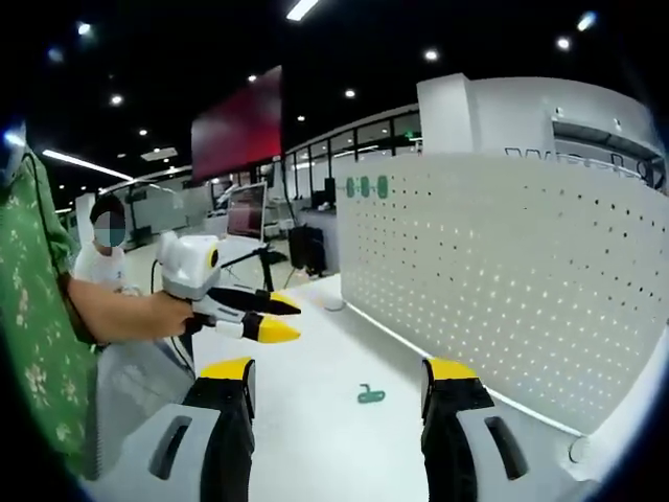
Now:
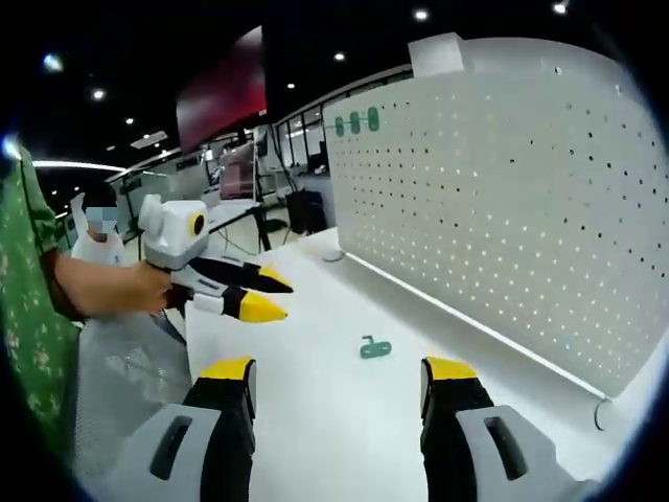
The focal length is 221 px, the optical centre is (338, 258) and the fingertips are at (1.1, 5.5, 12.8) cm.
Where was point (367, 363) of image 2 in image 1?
[364, 408]
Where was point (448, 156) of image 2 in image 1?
[448, 221]
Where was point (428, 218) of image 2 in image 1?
[425, 274]
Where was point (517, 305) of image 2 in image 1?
[503, 350]
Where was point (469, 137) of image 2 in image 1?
[469, 207]
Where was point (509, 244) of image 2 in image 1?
[498, 296]
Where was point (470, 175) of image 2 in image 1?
[467, 234]
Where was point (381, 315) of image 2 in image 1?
[377, 365]
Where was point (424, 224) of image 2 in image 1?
[421, 279]
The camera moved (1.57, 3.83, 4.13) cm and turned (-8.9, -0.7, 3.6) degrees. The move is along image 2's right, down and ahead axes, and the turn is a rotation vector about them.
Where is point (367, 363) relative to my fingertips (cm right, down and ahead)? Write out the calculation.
In image 1: (364, 408)
Lens distortion: too large to triangulate
Depth ≈ 27.9 cm
Right of the camera ≈ 4.1 cm
Down from the camera ≈ 14.5 cm
Offset = (right, down, depth) - fingertips = (4.1, 14.5, 27.9) - (1.1, 5.5, 12.8) = (3.0, 9.0, 15.1) cm
If I closed now, would that point be between the fingertips? no
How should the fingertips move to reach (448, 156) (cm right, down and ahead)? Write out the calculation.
In image 1: (448, 221)
Lens distortion: too large to triangulate
Depth ≈ 24.7 cm
Right of the camera ≈ 14.9 cm
Down from the camera ≈ -13.7 cm
Offset = (right, down, depth) - fingertips = (14.9, -13.7, 24.7) - (1.1, 5.5, 12.8) = (13.8, -19.2, 11.9) cm
If I closed now, would that point be between the fingertips? no
